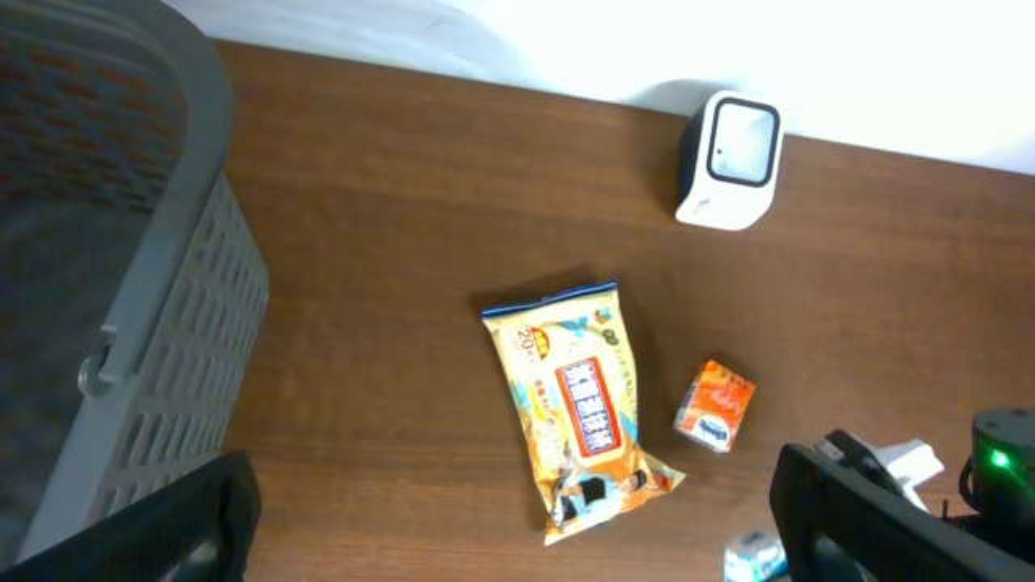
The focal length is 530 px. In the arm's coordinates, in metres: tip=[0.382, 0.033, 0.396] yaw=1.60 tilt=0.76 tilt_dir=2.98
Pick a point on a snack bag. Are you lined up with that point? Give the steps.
Snack bag: at (558, 333)
Spot straight below the gripper: (441, 453)
Gap right in the picture ~ 0.103 m
Gap up in the picture ~ 0.111 m
Picture right, in the arm's axes = (cos(yaw), sin(yaw)) = (cos(1.60), sin(1.60)) = (-0.029, 1.000)
Picture up, in the arm's axes = (-sin(yaw), cos(yaw)) = (-1.000, -0.029)
Move = gap right * picture right + gap up * picture up = 0.103 * (-0.029, 1.000) + 0.111 * (-1.000, -0.029) = (-0.114, 0.100) m
Goal = tip + move = (0.382, 0.033) + (-0.114, 0.100) = (0.268, 0.133) m
Distance to move = sqrt((-0.114)**2 + 0.100**2) = 0.152 m
Lined up (within 0.02 m)? 0.152 >= 0.02, so no
